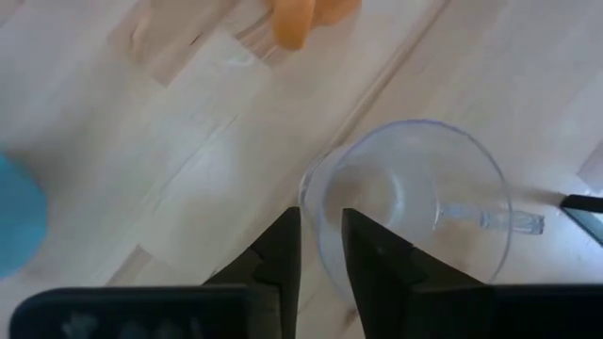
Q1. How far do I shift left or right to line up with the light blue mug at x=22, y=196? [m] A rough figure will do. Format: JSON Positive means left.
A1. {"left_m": 0.15}

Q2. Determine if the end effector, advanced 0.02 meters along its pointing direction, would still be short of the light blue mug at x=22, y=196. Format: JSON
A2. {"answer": true}

